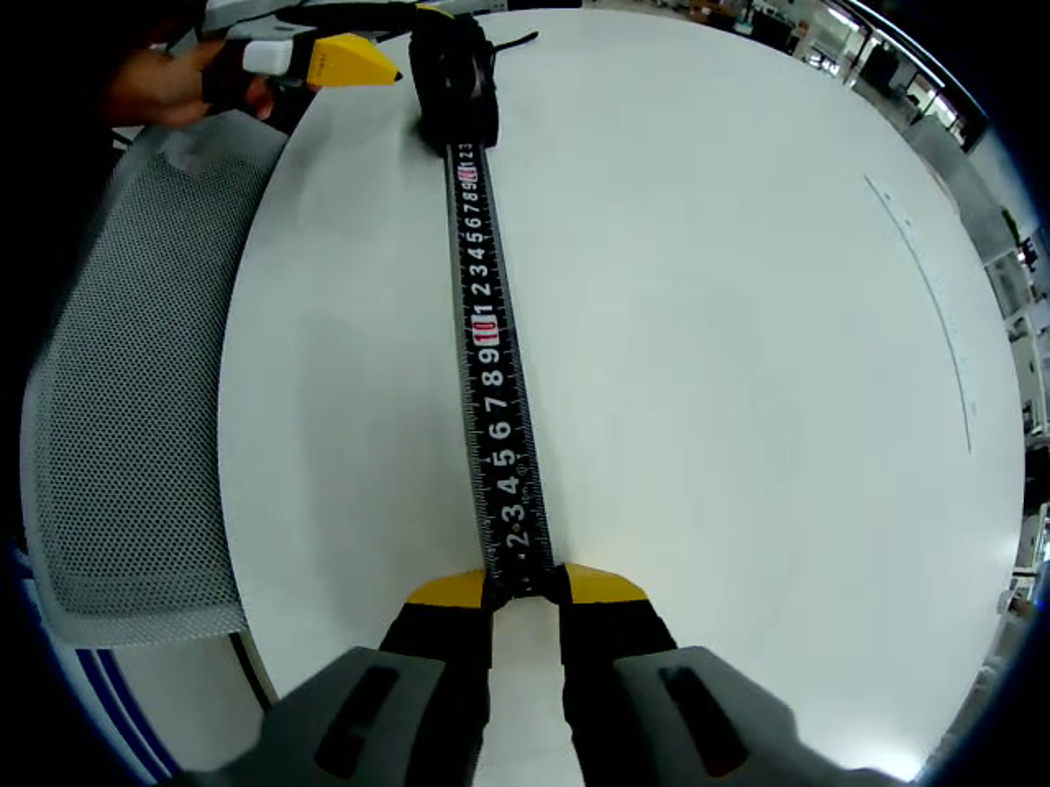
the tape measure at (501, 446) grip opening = 2.2 centimeters
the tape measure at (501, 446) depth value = 12.0 centimeters
